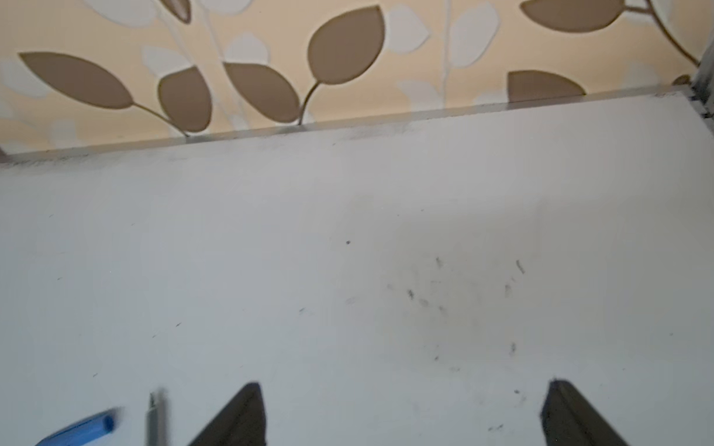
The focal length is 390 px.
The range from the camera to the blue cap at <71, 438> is 33.5 cm.
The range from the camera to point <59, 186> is 52.4 cm.
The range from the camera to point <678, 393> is 25.4 cm.
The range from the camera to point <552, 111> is 41.6 cm.
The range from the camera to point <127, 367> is 36.7 cm.
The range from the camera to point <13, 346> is 40.5 cm.
